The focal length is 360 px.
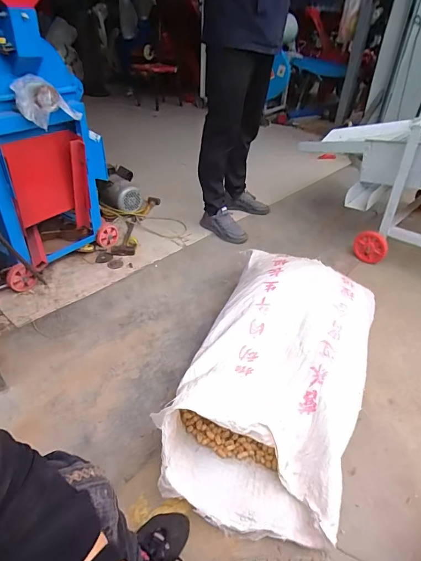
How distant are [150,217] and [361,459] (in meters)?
1.362

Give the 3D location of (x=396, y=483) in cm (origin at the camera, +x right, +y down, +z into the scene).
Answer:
(45.4, 49.6, 87.5)

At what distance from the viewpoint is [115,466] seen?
34.14 inches

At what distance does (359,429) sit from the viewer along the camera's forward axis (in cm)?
97.1

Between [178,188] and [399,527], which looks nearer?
[399,527]

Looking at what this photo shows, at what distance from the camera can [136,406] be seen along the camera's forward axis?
1.017 meters

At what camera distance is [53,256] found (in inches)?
55.63

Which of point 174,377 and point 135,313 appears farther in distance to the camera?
point 135,313

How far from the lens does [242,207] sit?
1879 mm

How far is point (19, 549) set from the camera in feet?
0.979

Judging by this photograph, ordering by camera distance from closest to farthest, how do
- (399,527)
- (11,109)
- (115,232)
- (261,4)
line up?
(399,527) < (11,109) < (261,4) < (115,232)

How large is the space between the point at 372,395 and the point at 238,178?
3.851 ft

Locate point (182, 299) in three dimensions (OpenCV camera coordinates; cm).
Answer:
(-10.6, 7.2, 135.8)

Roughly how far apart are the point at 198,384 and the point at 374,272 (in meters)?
1.060

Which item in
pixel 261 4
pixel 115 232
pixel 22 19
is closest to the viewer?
pixel 22 19

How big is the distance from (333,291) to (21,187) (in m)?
1.192

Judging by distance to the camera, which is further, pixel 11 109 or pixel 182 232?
pixel 182 232

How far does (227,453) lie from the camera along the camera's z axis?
899 millimetres

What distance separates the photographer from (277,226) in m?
1.817

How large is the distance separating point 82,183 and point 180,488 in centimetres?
111.7

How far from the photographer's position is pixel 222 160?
61.86 inches

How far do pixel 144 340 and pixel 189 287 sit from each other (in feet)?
1.014

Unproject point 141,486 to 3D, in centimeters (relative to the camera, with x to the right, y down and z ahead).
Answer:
(-16.2, 48.1, 83.4)
